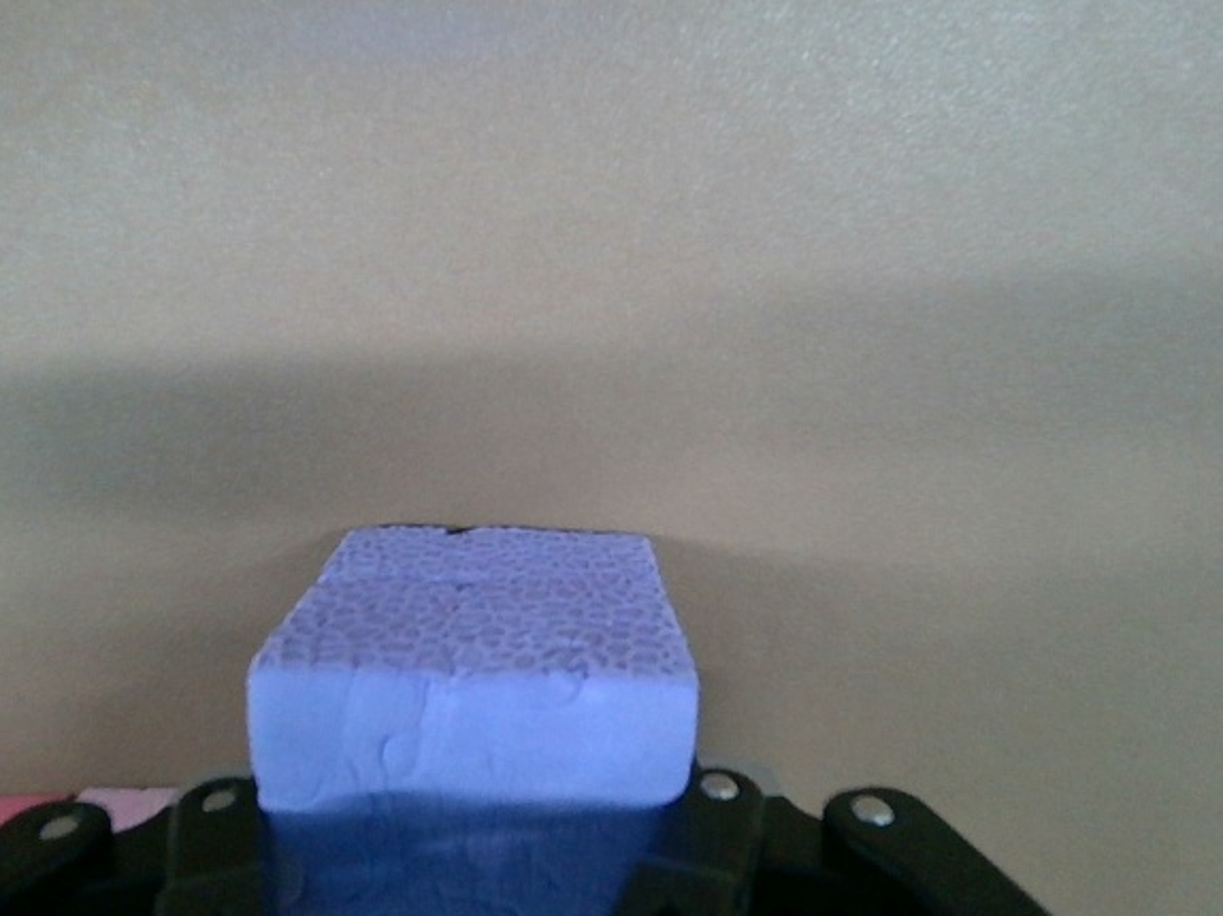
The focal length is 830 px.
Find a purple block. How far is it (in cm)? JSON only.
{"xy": [478, 665], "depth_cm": 10.1}
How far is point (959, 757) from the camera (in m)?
0.166
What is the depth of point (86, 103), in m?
0.148
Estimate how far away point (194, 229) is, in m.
0.152
